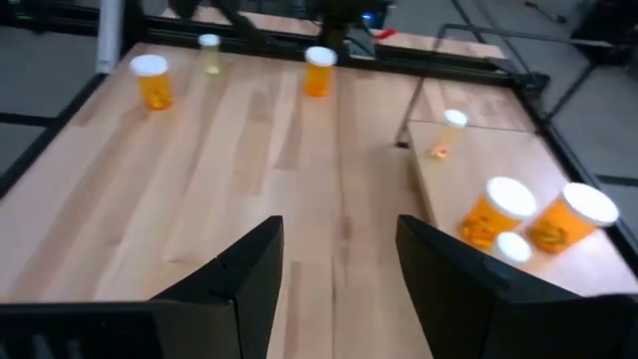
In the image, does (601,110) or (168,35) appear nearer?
(168,35)

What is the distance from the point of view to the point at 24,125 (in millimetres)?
1648

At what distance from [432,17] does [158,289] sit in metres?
3.570

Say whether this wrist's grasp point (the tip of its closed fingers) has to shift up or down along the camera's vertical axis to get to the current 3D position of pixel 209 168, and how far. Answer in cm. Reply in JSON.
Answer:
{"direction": "up", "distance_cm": 3.0}

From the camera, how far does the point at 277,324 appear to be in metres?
0.297

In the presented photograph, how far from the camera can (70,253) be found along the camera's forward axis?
1.039 feet

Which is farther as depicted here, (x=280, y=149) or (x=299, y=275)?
(x=280, y=149)

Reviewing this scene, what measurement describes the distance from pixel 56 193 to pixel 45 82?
2099mm

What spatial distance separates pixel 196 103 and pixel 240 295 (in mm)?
488

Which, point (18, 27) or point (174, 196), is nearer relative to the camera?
point (174, 196)

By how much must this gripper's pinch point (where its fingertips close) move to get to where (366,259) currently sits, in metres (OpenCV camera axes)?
(0.043, 0.072, 0.244)

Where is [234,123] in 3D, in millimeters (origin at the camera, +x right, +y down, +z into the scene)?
(-122, -79, 476)

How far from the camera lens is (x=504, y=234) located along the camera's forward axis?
262 mm

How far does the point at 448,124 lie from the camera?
368 mm

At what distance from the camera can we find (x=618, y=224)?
40.8 centimetres

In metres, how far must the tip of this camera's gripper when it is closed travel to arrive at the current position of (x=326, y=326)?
0.226

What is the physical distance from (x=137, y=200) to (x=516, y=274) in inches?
15.34

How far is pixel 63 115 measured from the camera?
44.1 centimetres

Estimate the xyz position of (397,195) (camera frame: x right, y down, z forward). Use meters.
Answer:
(0.103, 0.025, 0.419)

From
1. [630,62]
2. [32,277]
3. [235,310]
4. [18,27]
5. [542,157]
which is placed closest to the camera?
[235,310]

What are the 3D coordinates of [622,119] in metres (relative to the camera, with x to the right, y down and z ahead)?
(2.193, -0.414, 2.303)

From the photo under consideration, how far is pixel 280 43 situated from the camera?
0.612 meters

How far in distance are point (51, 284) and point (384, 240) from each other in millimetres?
332

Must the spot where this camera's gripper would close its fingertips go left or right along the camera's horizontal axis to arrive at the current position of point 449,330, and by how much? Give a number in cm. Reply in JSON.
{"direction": "right", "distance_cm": 2.0}

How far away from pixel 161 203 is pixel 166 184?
2.8 cm

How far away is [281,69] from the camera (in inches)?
23.23

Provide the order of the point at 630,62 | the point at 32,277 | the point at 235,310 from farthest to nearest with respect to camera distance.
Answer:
the point at 630,62 > the point at 32,277 > the point at 235,310
